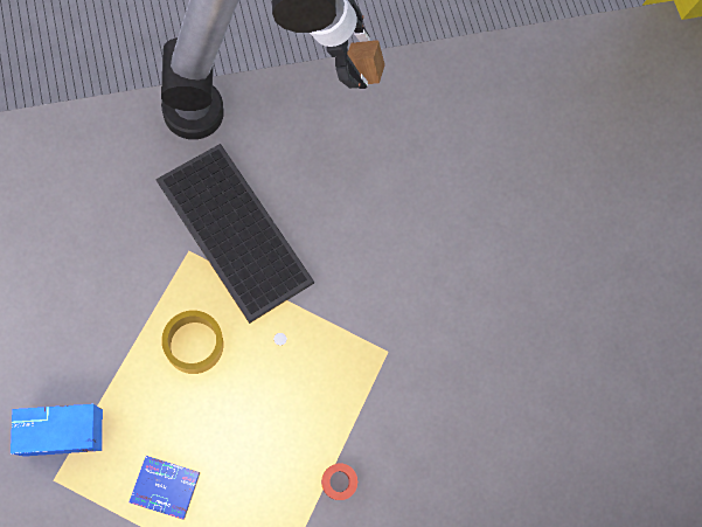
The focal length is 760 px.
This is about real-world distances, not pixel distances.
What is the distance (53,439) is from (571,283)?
893 mm

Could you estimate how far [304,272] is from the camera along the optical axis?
1.290m

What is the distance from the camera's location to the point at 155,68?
2123mm

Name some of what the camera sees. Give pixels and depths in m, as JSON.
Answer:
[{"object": "box", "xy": [165, 487], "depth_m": 1.152}, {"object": "cube", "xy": [368, 60], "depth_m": 1.195}]

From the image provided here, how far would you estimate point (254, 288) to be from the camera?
1272 mm

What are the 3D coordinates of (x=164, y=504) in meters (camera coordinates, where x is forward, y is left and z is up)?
(1.145, 0.283, -0.364)

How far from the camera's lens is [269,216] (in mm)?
1311

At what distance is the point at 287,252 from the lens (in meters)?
1.296

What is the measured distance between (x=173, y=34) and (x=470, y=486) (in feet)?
5.051

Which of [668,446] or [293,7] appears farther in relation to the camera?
[668,446]

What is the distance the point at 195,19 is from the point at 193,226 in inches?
14.28

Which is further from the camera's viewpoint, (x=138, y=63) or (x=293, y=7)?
(x=138, y=63)

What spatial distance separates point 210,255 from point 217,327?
13.7 centimetres

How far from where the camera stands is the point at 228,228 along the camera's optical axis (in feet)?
4.243

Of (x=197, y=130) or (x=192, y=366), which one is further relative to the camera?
(x=197, y=130)

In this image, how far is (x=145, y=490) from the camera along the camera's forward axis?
1148 millimetres

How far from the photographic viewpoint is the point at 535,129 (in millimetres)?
1441

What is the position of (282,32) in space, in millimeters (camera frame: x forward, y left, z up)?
(2205, 200, 669)
